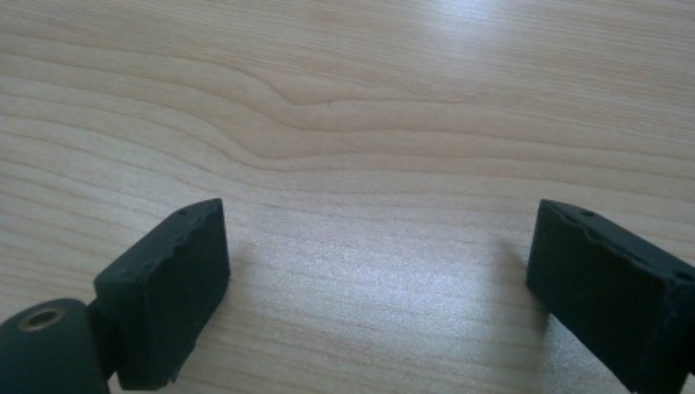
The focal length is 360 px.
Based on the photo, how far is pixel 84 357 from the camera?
1.97 inches

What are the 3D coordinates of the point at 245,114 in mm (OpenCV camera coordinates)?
(-37, -30, 131)

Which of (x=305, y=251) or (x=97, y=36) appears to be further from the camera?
(x=97, y=36)

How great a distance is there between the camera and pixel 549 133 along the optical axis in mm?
126

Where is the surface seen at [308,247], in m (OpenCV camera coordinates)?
(-0.012, 0.015, 0.109)

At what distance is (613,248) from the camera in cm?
6.7

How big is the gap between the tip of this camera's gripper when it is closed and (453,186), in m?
0.028

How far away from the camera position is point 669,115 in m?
0.129

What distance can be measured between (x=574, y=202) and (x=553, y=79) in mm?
52

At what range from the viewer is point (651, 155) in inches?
4.81

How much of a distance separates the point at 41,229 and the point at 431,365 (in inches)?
4.89

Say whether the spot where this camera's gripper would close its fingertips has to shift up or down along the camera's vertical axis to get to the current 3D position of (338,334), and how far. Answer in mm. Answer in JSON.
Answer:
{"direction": "down", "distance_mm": 31}

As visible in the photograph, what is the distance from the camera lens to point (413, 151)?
0.404 feet

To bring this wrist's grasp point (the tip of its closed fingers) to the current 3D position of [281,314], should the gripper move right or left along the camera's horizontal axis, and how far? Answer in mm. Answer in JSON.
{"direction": "left", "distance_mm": 27}

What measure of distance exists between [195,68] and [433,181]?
0.335 feet

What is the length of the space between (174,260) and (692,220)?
5.82 inches

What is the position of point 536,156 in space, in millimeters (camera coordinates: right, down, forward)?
(65, -14, 122)

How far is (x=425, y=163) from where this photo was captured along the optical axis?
4.77 inches

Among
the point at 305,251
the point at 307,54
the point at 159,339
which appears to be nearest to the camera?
the point at 159,339

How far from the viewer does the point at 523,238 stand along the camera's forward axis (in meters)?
0.109

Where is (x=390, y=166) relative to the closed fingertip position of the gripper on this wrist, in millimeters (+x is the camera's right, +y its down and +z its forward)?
(6, -17, 8)

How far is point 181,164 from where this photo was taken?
0.398 feet

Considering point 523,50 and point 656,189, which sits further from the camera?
point 523,50

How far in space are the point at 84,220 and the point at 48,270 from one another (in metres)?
0.017

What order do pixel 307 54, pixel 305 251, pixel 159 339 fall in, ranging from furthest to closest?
pixel 307 54 → pixel 305 251 → pixel 159 339

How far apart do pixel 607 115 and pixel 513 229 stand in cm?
6.2

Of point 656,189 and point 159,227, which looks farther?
point 656,189
